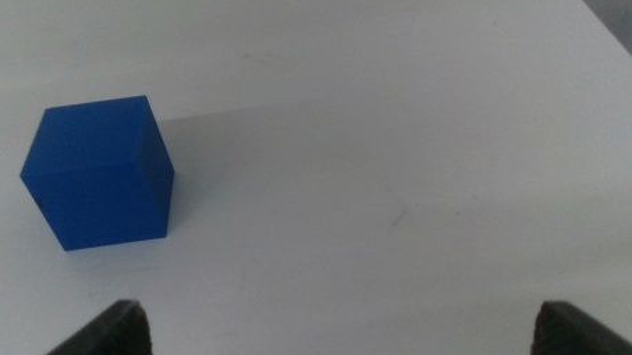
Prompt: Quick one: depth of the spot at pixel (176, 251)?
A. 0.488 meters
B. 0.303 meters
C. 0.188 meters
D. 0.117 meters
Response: B

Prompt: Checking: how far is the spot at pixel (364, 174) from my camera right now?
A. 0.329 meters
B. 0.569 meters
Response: A

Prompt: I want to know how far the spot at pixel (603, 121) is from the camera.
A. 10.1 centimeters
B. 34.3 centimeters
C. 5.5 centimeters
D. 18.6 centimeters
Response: B

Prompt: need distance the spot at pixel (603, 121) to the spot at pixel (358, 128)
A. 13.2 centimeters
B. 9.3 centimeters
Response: A

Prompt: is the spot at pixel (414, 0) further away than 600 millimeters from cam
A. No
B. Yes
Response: A

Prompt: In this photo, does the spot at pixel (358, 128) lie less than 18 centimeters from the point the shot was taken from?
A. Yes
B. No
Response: B

